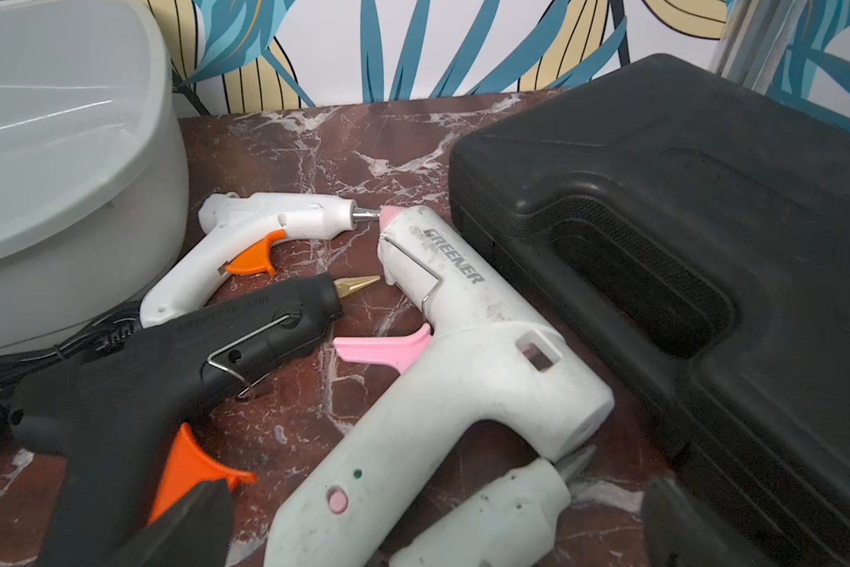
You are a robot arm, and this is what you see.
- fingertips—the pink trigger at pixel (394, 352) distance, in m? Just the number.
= 0.114
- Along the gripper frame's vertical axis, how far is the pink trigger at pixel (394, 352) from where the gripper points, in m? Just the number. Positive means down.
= 0.044
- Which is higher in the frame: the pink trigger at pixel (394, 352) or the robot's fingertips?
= the pink trigger at pixel (394, 352)
